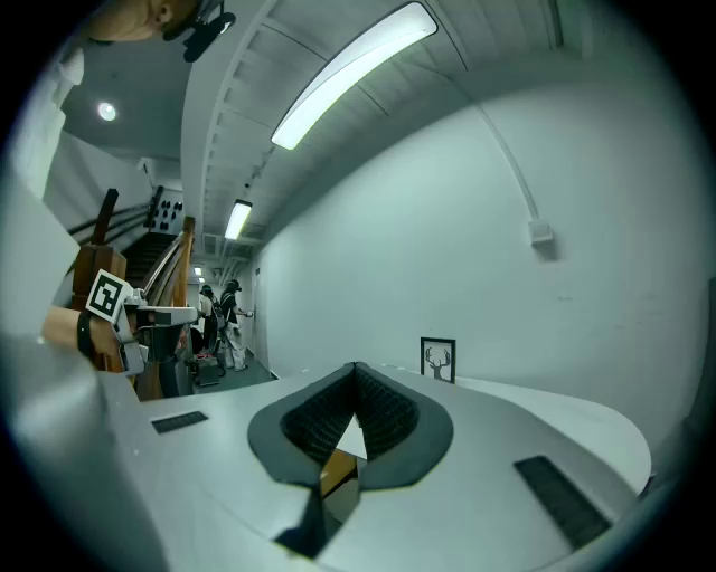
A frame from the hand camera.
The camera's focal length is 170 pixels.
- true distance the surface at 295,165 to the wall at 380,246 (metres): 1.42
